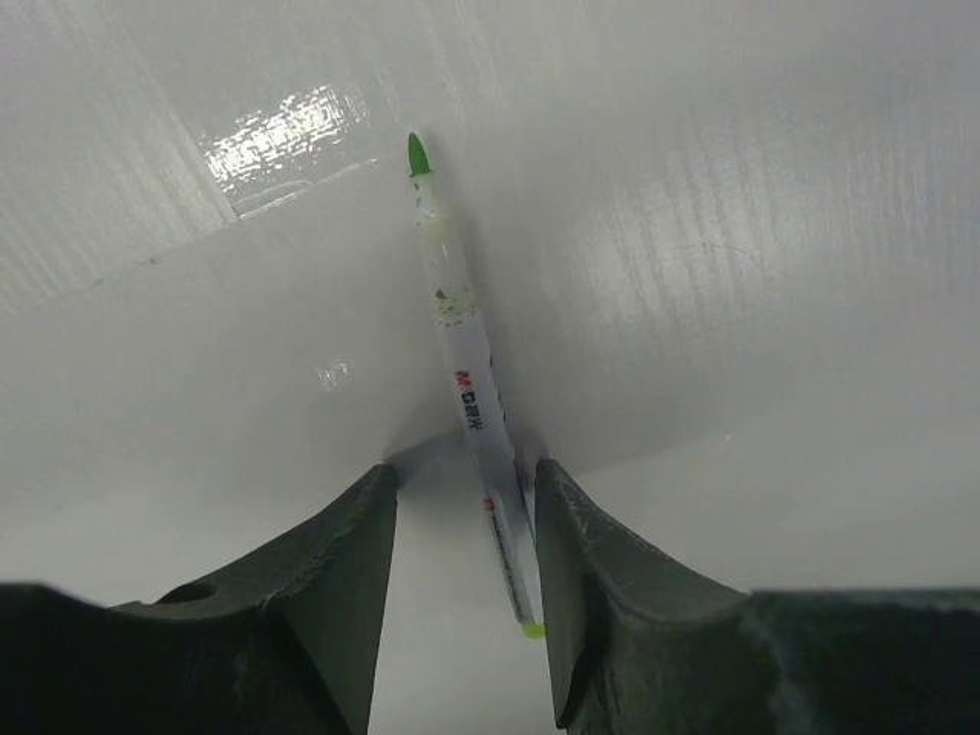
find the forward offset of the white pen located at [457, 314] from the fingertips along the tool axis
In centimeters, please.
Approx. 1.3 centimeters.

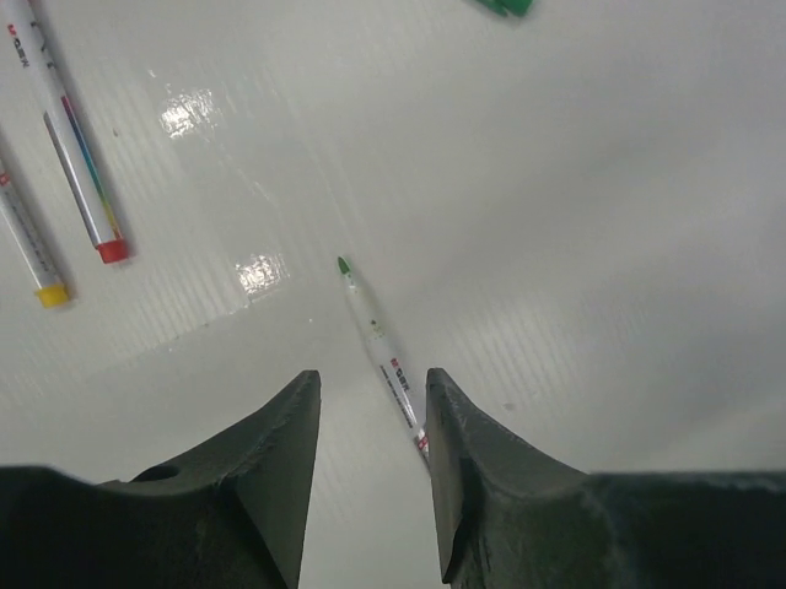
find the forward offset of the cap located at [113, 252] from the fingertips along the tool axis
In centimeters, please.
Approx. 5.9 centimeters.

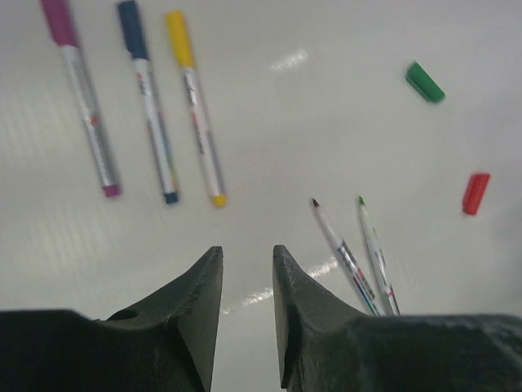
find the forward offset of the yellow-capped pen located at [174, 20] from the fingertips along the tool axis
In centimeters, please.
Approx. 15.8 centimeters.

